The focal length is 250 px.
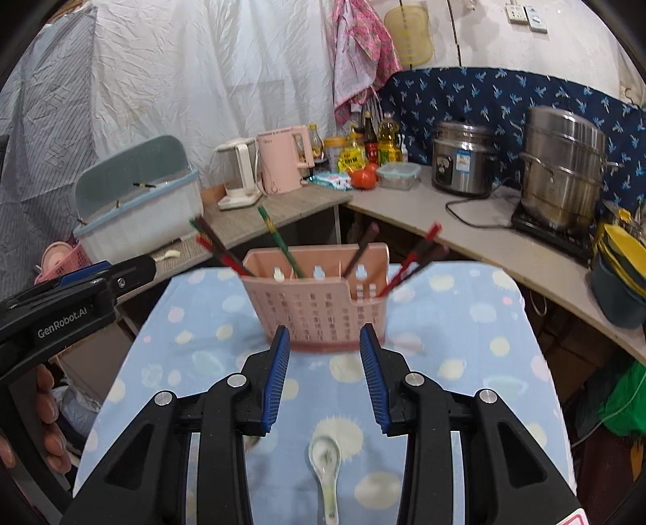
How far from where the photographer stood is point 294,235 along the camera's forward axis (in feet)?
3.713

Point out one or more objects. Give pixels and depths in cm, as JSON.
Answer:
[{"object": "pink caddy", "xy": [319, 307], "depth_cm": 30.9}]

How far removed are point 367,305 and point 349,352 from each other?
0.098 metres

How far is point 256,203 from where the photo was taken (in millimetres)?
807

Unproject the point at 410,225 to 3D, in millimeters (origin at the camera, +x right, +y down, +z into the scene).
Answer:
(224, -121, 623)

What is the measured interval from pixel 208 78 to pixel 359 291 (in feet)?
2.916

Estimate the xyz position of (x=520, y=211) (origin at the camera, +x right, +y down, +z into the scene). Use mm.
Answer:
(572, -178, 551)

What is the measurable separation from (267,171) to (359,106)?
643mm

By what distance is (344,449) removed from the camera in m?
0.243

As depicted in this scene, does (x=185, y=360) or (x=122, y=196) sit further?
(x=122, y=196)

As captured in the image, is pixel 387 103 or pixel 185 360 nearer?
pixel 185 360

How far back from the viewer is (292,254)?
338 millimetres

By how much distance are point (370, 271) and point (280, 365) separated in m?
0.265

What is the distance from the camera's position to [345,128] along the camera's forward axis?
1.108 metres

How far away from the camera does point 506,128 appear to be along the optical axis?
680 millimetres

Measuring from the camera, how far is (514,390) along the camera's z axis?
23.8cm

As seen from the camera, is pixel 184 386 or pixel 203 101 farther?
pixel 203 101

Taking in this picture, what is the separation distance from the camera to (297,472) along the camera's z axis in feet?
0.730
